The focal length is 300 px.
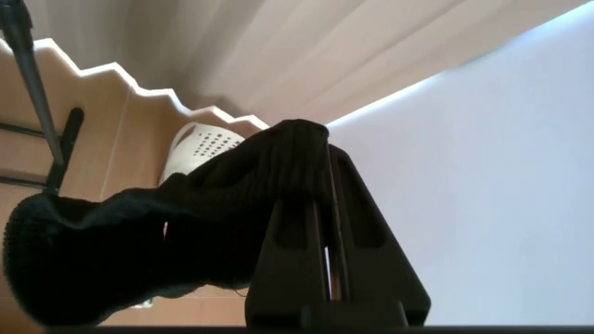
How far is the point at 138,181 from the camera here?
3.747 feet
